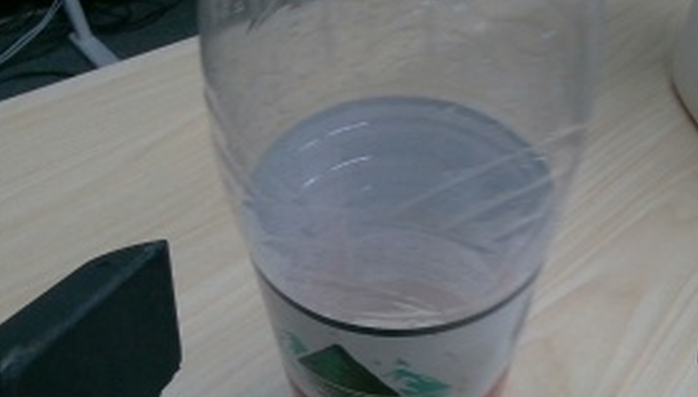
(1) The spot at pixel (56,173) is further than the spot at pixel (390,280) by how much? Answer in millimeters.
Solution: approximately 234 mm
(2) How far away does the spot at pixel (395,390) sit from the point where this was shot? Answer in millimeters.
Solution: approximately 103 mm
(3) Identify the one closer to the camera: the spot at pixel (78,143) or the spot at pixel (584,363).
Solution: the spot at pixel (584,363)
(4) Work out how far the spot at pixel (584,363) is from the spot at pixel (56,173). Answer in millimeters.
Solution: approximately 295 mm
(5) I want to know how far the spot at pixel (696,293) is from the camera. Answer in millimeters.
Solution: approximately 238 mm
